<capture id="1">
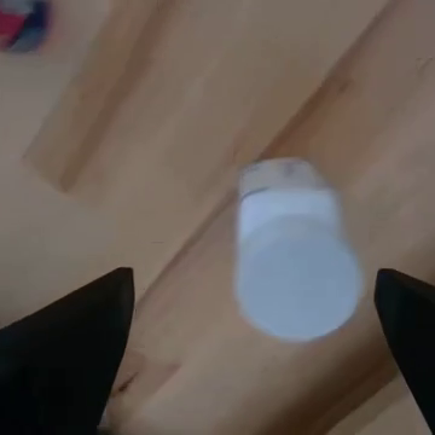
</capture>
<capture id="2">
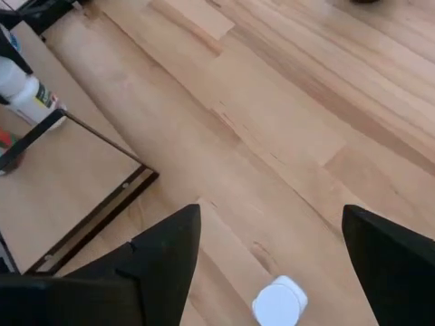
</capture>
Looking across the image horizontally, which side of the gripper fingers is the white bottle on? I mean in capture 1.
Right.
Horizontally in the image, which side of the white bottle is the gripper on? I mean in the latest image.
Right.
